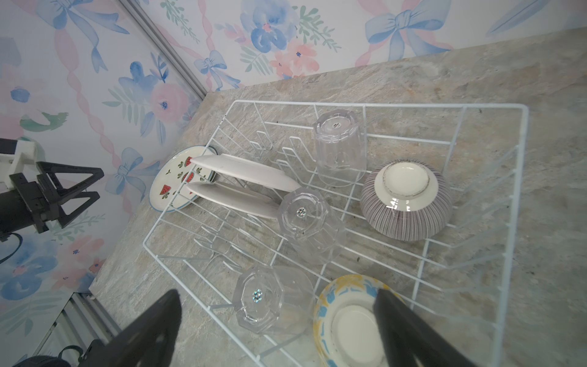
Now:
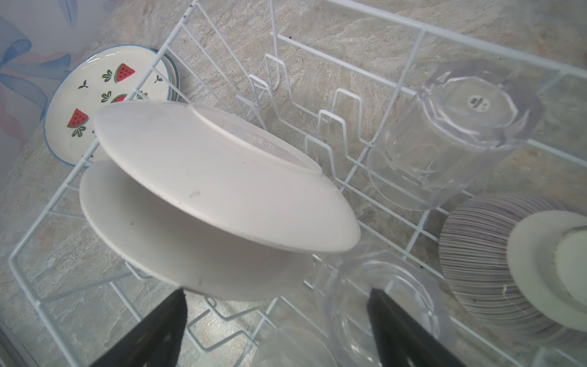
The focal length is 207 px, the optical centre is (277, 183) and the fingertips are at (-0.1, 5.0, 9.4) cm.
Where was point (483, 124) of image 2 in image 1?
[338, 131]
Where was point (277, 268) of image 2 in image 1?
[267, 206]
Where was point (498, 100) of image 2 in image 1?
[344, 121]
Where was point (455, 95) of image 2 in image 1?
[327, 125]
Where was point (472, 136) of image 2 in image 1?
[334, 137]
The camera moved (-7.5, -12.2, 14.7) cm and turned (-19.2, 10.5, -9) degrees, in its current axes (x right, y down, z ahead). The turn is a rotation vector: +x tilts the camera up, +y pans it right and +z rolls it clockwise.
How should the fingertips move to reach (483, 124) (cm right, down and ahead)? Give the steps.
Same point in image 1: (338, 131)
Lens distortion: small
With the camera's turn undone = (338, 131) rotated by (19.2, -10.5, 9) degrees = (318, 61)
Shift in x = 318 - 483 = -165 px
Pixels from centre = 318 - 277 = 41 px
Depth = (focal length · move right - pixels from centre · move ahead) / shift = (207 · (-7.5) - 41 · 14.7) / (-165) = (-1552.5 - 602.7) / (-165) = -2155.2 / (-165) = 13.1 cm
Right of the camera ≈ 13.1 cm
Down from the camera ≈ -3.5 cm
Offset = (right, down, depth) - fingertips = (13.1, -3.5, 13.1) - (-0.1, 5.0, 9.4) = (13.2, -8.5, 3.7) cm
Between the fingers? no
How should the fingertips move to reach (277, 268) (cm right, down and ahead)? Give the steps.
Same point in image 1: (267, 206)
Lens distortion: small
With the camera's turn undone = (267, 206) rotated by (19.2, -10.5, 9) degrees = (229, 130)
Shift in y = 130 - 268 = -138 px
Pixels from centre = 130 - 183 = -53 px
Depth = (focal length · move down - pixels from centre · move ahead) / shift = (207 · (-12.2) - (-53) · 14.7) / (-138) = (-2525.4 - (-779.1)) / (-138) = -1746.3 / (-138) = 12.7 cm
Right of the camera ≈ 0.0 cm
Down from the camera ≈ 4.9 cm
Offset = (right, down, depth) - fingertips = (0.0, 4.9, 12.7) - (-0.1, 5.0, 9.4) = (0.1, -0.1, 3.3) cm
Between the fingers? no
